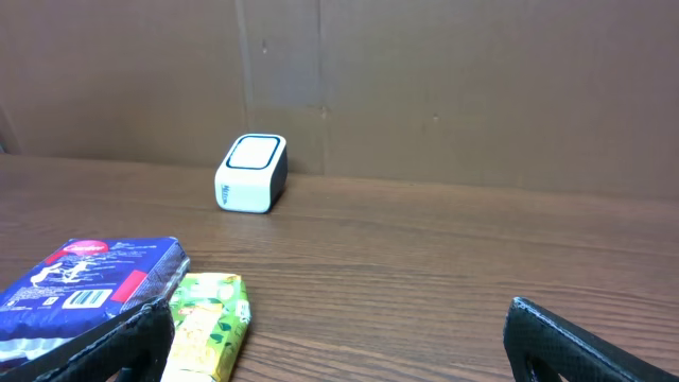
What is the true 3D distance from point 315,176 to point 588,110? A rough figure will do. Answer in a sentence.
A straight line from point 315,176 to point 588,110 would be 46 centimetres long.
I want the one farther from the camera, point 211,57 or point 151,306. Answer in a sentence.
Between point 151,306 and point 211,57, the one that lies farther from the camera is point 211,57.
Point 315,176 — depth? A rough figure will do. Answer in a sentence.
From the look of it, point 315,176 is 65 centimetres from the camera.
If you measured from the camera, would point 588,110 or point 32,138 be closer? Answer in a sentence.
Comparing how far point 588,110 and point 32,138 are from the camera, the nearer is point 588,110.
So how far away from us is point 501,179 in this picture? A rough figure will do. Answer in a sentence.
The picture puts point 501,179 at a depth of 59 centimetres.
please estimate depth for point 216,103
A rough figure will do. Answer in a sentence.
Relative to the camera, point 216,103 sits at a depth of 65 centimetres.
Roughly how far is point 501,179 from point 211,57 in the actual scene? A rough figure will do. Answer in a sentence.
The straight-line distance between point 501,179 and point 211,57 is 56 centimetres.
